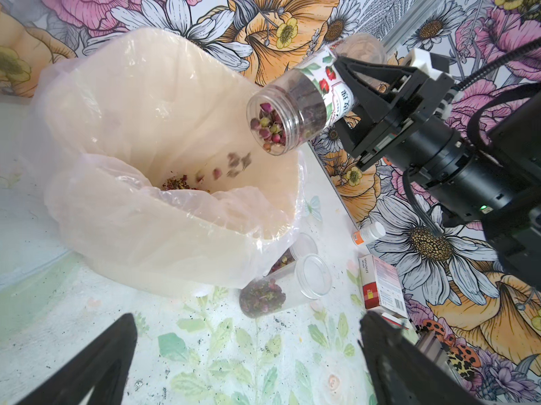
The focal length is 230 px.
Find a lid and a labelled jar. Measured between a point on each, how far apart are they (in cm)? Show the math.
Lid: pixel (312, 272), depth ≈ 30.9 cm
Labelled jar: pixel (307, 98), depth ≈ 21.9 cm
Difference across the image ≈ 18.6 cm
Depth difference = 30.9 - 21.9 = 9.0 cm
Distance = sqrt(difference across the image^2 + depth difference^2) = sqrt(18.6^2 + 9.0^2) = 20.7 cm
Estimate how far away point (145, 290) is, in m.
0.346
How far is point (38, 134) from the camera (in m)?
0.152
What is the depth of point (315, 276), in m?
0.309
